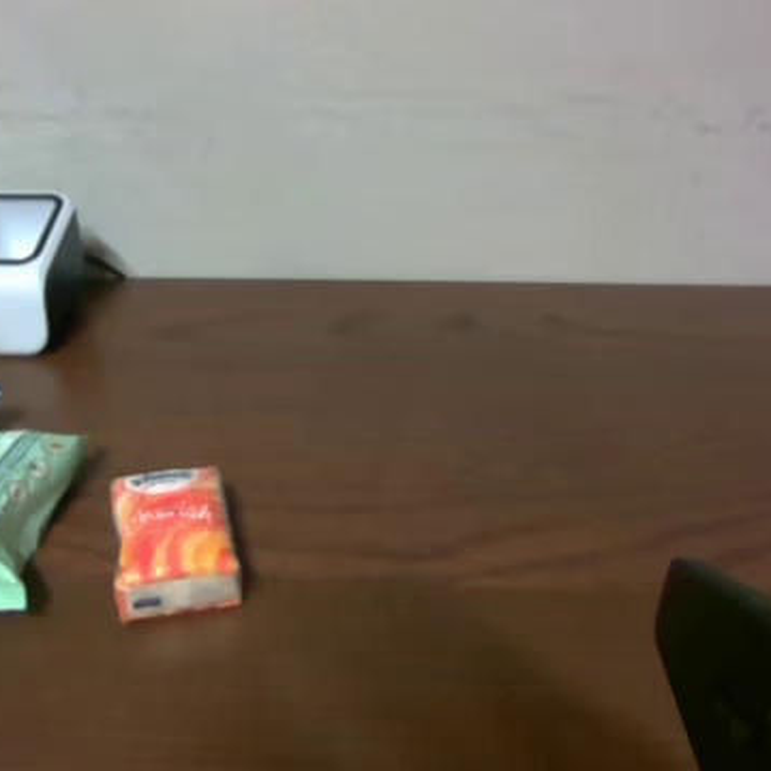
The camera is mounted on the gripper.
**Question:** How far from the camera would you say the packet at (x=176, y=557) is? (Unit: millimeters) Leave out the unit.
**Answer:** 291

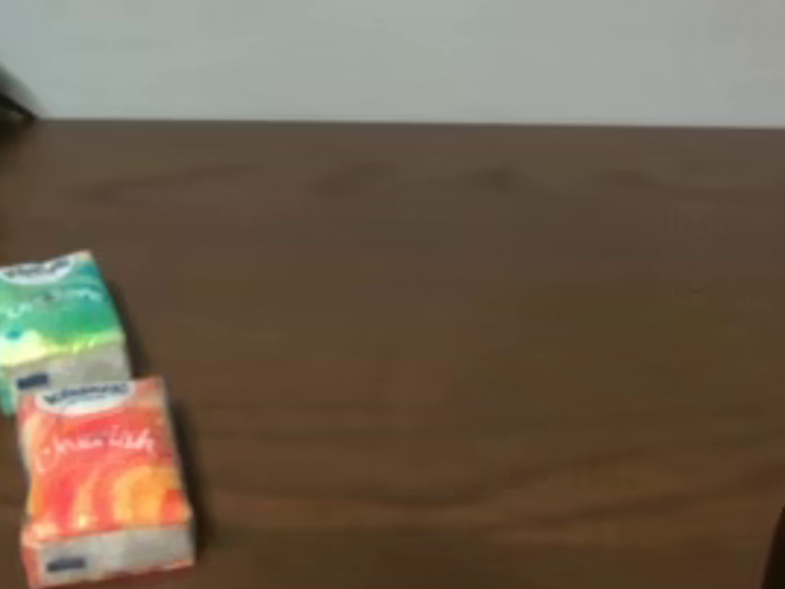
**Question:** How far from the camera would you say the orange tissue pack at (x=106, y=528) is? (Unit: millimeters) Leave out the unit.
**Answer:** 287

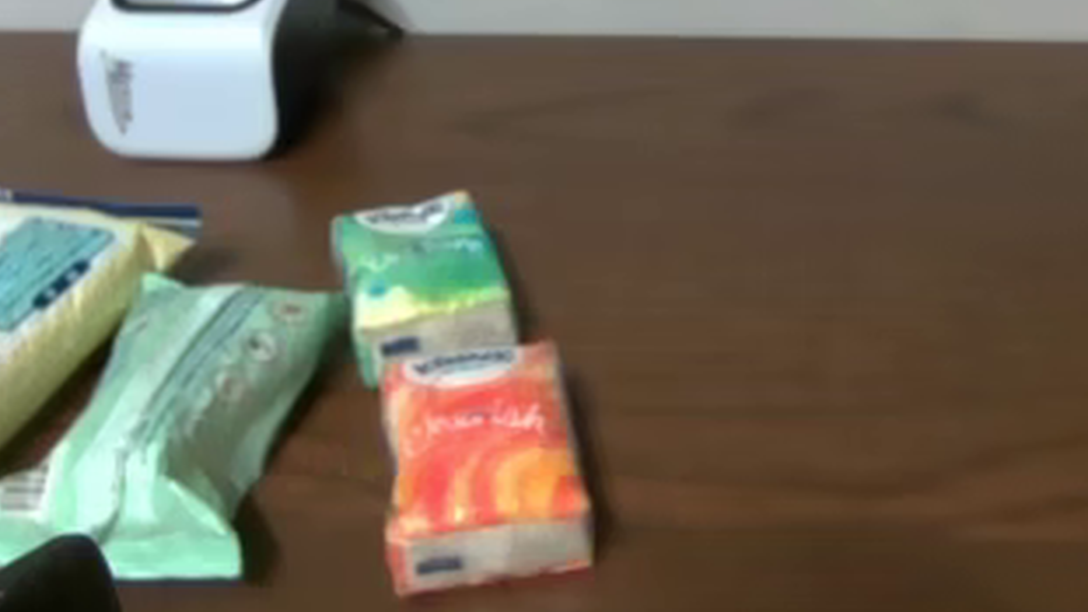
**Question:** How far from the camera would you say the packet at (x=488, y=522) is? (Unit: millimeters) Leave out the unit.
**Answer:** 287

